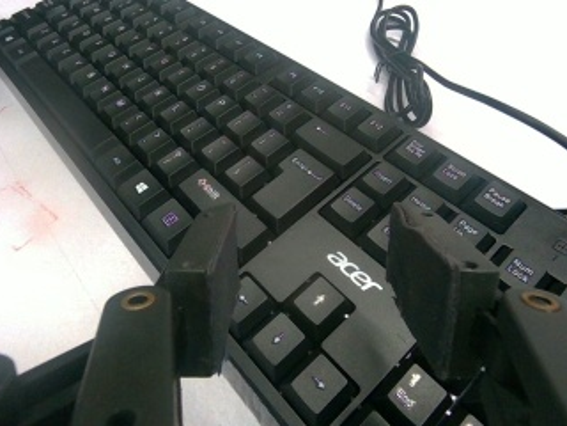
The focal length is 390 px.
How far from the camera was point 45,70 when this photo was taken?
23.4 cm

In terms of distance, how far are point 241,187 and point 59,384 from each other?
0.367ft

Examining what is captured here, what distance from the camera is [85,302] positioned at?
161 mm

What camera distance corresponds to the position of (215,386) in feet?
0.45

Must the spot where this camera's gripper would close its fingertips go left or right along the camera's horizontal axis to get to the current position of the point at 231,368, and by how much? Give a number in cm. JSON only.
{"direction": "left", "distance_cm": 2.6}

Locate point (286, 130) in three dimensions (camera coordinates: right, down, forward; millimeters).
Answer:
(1, -39, 183)

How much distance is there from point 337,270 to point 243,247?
3.7cm

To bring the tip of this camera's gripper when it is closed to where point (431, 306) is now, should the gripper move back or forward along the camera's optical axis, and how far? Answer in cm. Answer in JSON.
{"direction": "back", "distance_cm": 3.4}

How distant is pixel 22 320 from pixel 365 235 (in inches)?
5.71

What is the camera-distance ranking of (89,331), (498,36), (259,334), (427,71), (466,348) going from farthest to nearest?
(498,36)
(427,71)
(89,331)
(259,334)
(466,348)

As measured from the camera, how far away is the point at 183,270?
0.232 ft

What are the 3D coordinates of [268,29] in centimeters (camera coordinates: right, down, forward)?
(-1.1, -13.2, 27.6)

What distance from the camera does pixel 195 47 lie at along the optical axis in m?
0.23

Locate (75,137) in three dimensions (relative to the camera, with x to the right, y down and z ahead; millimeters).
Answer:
(-108, -39, 198)

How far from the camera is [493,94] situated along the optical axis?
221 mm

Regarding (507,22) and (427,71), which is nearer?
(427,71)

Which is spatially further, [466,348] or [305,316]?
[305,316]

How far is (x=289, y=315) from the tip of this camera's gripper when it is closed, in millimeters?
38

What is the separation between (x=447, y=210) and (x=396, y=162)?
31 millimetres

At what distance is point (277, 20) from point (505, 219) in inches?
8.54

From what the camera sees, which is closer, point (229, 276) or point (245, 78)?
point (229, 276)

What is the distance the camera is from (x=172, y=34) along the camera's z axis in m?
0.24

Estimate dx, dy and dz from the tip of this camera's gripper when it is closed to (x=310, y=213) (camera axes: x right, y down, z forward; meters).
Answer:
(0.004, -0.006, 0.046)

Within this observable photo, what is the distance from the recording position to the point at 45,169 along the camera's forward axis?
0.685 feet

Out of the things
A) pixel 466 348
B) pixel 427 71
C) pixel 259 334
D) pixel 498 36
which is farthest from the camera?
pixel 498 36

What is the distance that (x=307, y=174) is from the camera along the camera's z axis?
16.5cm
